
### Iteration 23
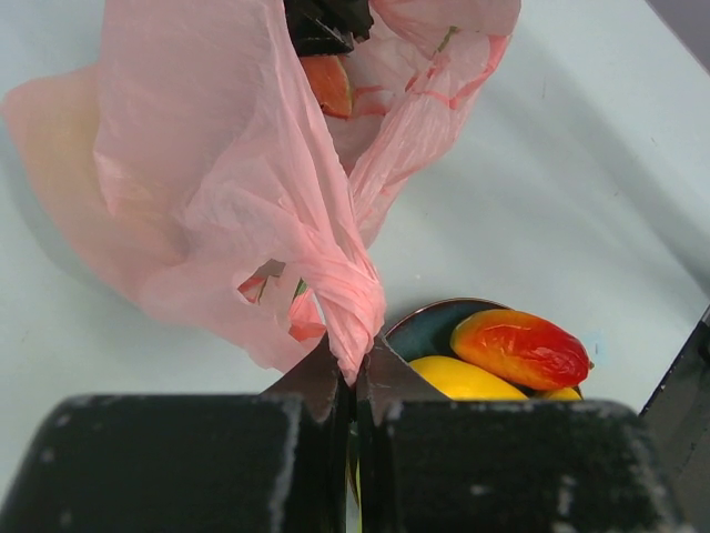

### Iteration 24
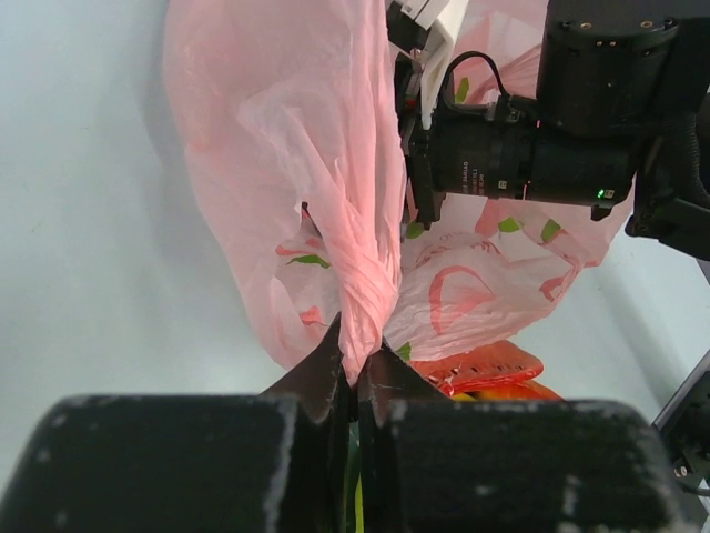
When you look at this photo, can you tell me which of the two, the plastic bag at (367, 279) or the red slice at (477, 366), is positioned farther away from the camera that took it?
The red slice.
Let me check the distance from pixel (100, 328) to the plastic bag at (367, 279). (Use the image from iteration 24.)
Approximately 21.4 centimeters.
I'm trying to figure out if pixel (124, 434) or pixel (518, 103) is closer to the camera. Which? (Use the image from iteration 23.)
Pixel (124, 434).
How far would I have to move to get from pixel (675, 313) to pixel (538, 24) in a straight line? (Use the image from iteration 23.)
Approximately 35.7 centimeters.
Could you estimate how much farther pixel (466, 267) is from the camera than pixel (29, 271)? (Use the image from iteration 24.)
Approximately 6.4 centimeters.
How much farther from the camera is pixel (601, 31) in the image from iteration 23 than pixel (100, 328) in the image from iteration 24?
26.9 centimeters.
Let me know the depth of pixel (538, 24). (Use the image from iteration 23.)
Approximately 49.7 centimeters.
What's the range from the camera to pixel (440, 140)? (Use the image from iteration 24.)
Approximately 24.3 centimeters.
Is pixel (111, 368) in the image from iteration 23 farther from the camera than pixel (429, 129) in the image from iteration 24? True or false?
True.
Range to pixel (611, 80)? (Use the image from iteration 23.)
Approximately 51.4 centimeters.
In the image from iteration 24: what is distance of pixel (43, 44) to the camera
Approximately 29.0 centimeters.
